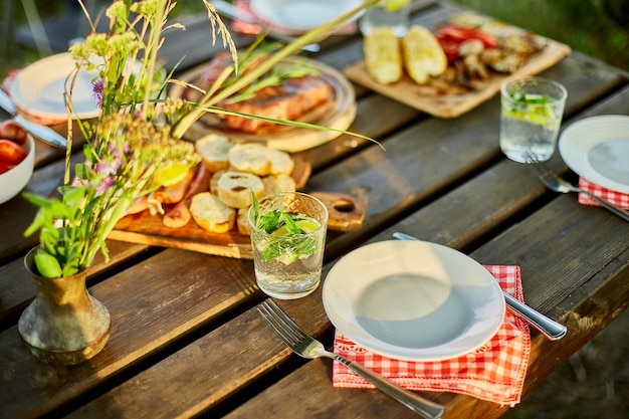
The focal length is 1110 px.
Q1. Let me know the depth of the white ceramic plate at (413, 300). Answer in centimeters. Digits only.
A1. 119.9

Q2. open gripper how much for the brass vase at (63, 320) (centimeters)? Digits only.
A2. 8.6

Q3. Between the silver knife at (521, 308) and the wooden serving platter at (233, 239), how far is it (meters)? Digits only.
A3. 0.346

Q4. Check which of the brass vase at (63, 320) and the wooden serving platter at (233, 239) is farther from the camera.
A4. wooden serving platter

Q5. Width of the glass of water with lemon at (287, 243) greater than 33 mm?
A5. Yes

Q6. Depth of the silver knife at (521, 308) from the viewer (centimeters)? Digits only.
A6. 118.5

